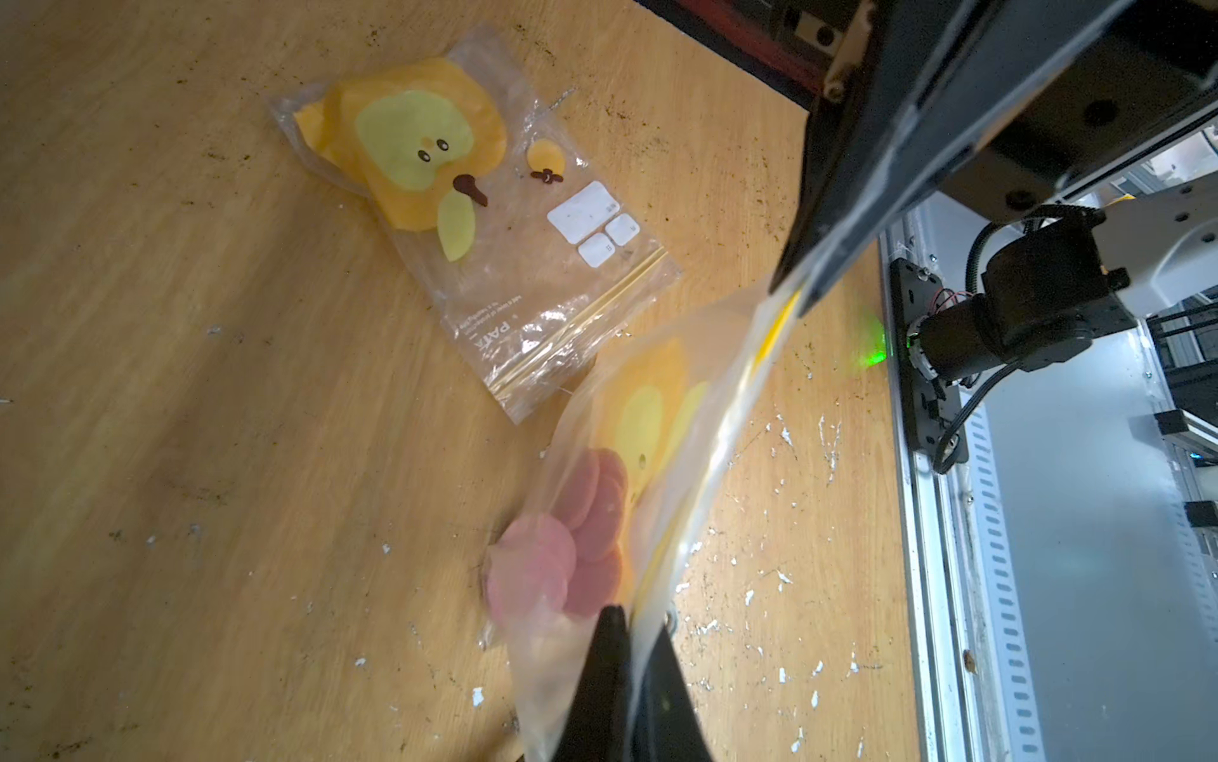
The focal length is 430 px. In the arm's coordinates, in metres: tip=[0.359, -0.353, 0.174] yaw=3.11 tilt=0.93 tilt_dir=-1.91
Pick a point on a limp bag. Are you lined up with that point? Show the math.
Limp bag: at (535, 260)
Where the gripper would land if it went straight down: (517, 598)
Error right in the image ≈ -0.006 m, ignoring height (the point only appears right of the landing spot because of the viewpoint)
Error up in the image ≈ 0.198 m
Image right, in the arm's axes = (cos(yaw), sin(yaw)) = (cos(3.11), sin(3.11)) = (-1.000, 0.032)
Image up, in the arm's axes = (-sin(yaw), cos(yaw)) = (-0.032, -1.000)
Move = error right · image right + error up · image up = -0.006 · (-1.000, 0.032) + 0.198 · (-0.032, -1.000) = (0.000, -0.198) m
Goal = tip + move = (0.359, -0.353) + (0.000, -0.198) = (0.359, -0.551) m
Length of the move = √(0.000² + (-0.198)²) = 0.198 m
Lined up (within 0.02 m)? 0.198 ≥ 0.02, so no
